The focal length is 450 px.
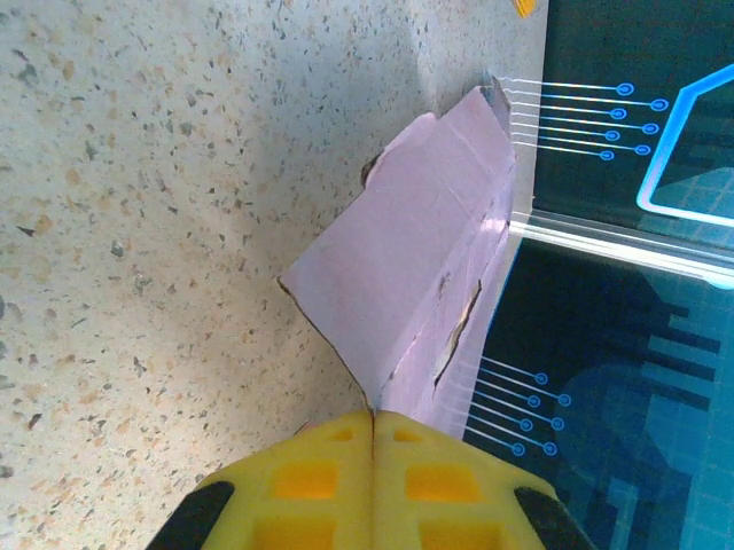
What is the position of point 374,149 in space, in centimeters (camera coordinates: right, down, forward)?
(0.3, -5.7, 20.4)

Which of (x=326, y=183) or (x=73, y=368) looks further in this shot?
(x=326, y=183)

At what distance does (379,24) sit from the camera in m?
0.179

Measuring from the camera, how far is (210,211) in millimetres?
129

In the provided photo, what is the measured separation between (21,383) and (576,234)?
0.762 meters

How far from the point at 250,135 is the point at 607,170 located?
0.619 m

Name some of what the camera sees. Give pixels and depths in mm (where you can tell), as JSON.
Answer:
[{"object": "pink paper box", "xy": [423, 252]}, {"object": "speckled table", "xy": [149, 229], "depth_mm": 113}]

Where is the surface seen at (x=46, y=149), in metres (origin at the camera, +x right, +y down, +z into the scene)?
(-0.063, -0.025, 0.087)

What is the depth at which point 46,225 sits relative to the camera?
91mm

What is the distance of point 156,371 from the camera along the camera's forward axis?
5.01 inches

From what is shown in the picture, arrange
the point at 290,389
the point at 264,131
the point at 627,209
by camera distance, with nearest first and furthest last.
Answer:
the point at 264,131
the point at 290,389
the point at 627,209

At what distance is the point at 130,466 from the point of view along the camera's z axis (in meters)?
0.128

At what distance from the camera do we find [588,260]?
74.1 cm

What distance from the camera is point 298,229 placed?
170 millimetres

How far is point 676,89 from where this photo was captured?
18.92 inches

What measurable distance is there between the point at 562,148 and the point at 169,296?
24.36 inches

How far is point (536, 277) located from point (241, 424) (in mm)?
672

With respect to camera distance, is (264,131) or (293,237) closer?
(264,131)
